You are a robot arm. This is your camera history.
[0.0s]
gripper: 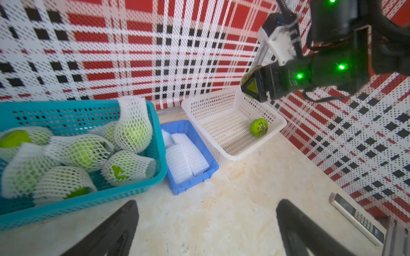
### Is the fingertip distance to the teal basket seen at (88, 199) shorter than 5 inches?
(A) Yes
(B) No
B

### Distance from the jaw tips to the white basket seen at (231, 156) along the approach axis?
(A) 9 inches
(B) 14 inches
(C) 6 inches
A

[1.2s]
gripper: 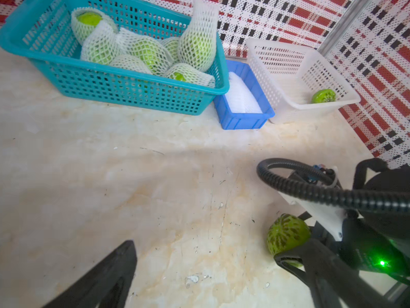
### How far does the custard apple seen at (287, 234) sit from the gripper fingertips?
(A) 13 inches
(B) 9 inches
B

